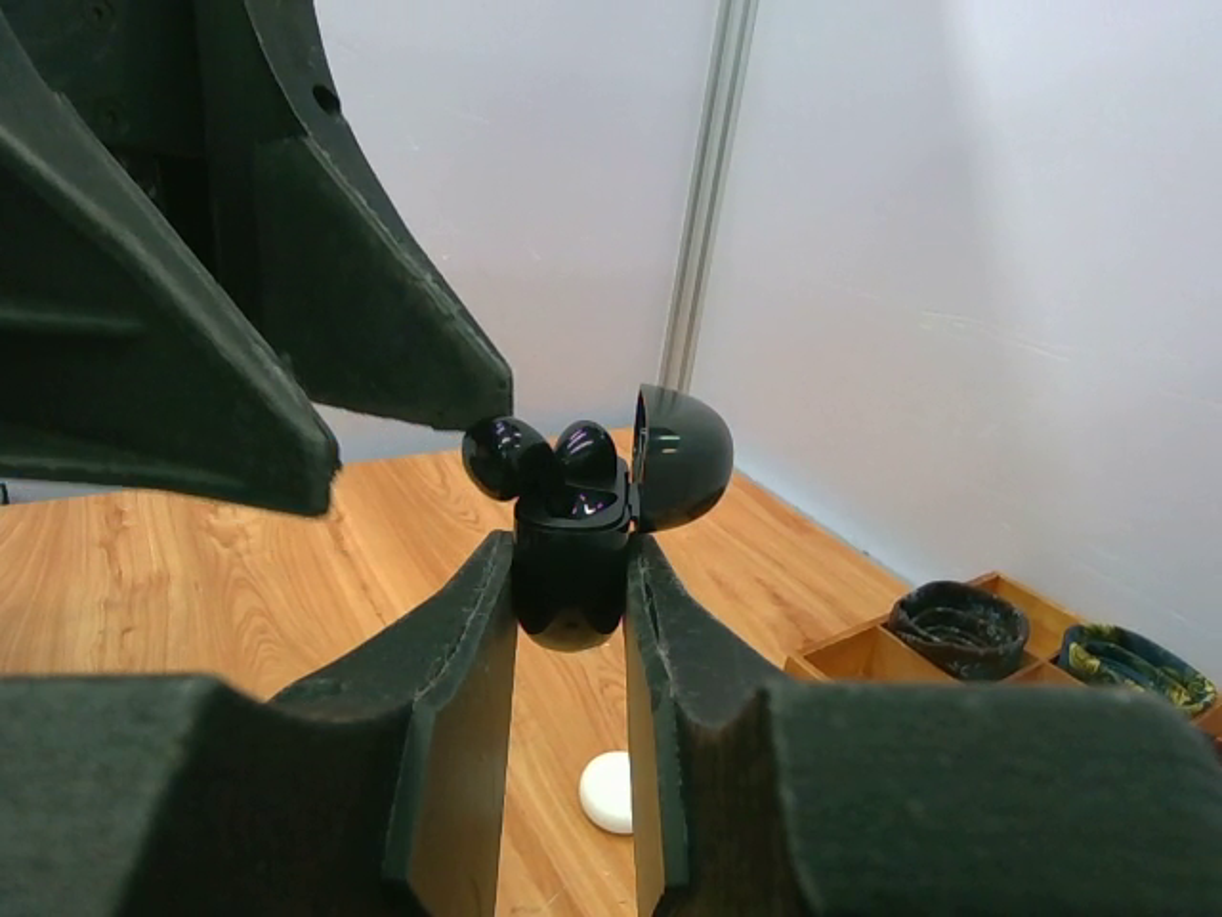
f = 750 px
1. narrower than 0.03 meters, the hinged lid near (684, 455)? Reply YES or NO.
YES.
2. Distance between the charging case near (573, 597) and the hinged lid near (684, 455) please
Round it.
0.03 meters.
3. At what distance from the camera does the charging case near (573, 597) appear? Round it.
0.12 meters.
